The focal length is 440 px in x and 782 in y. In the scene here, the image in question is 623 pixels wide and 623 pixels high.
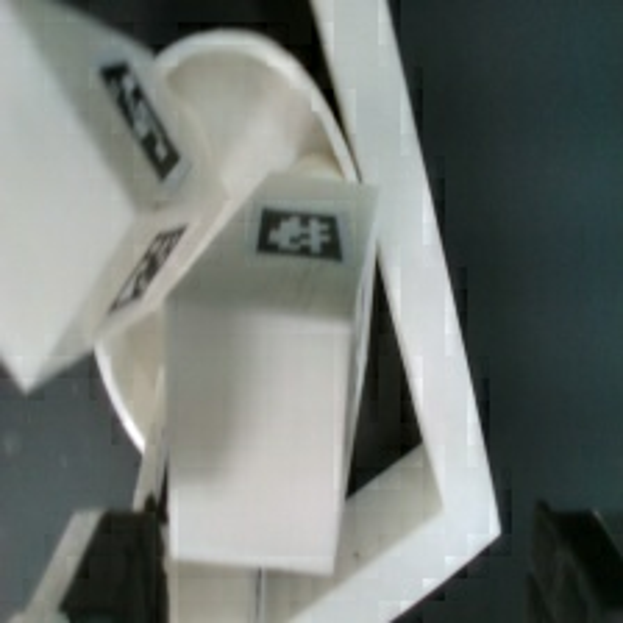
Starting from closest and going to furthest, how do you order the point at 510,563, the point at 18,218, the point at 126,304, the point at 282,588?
the point at 18,218 → the point at 126,304 → the point at 282,588 → the point at 510,563

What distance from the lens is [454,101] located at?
0.18 m

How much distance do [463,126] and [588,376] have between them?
0.312ft

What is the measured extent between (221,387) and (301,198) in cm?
4.9

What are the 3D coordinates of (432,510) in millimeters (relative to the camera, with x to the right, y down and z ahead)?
(49, 48, 184)

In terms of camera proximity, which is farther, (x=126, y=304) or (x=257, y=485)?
(x=126, y=304)

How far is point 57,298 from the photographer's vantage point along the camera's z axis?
0.09 metres

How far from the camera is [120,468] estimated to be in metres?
0.20

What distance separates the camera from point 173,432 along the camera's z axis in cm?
8.7

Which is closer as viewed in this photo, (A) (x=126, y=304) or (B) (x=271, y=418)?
(B) (x=271, y=418)

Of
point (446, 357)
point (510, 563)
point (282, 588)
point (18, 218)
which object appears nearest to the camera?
point (18, 218)

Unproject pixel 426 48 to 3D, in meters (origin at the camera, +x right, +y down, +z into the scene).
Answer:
(0.044, -0.057, 0.174)

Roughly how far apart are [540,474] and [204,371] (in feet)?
0.63

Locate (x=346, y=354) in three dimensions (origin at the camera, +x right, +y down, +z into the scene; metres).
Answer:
(0.006, 0.005, 0.084)

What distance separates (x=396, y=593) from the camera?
0.619ft

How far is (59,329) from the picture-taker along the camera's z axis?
9.2 cm

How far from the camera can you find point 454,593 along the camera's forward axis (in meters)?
0.23

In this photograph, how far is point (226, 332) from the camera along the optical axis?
83 millimetres

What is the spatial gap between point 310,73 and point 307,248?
0.271 ft

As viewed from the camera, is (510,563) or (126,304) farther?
(510,563)

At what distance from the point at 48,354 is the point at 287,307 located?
2.05 inches

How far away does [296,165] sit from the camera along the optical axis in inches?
6.58
